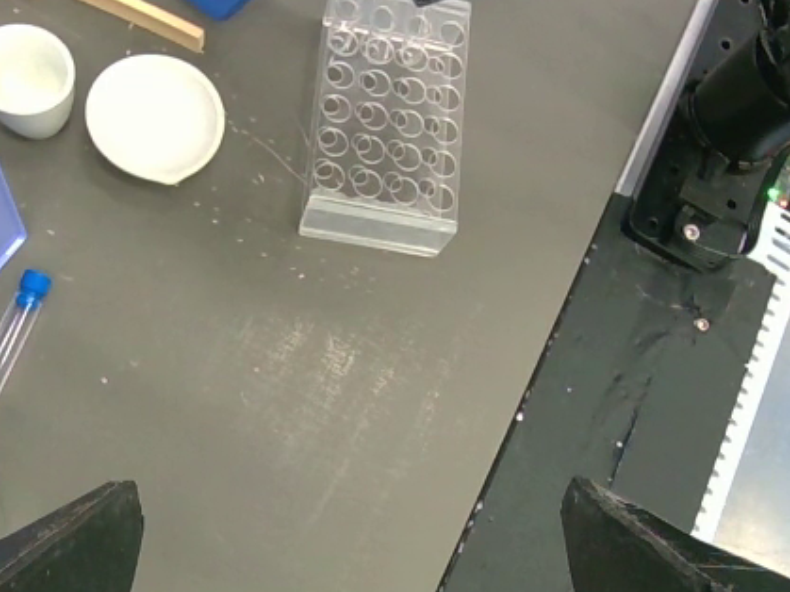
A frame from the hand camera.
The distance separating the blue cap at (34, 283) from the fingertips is 9.9 in.
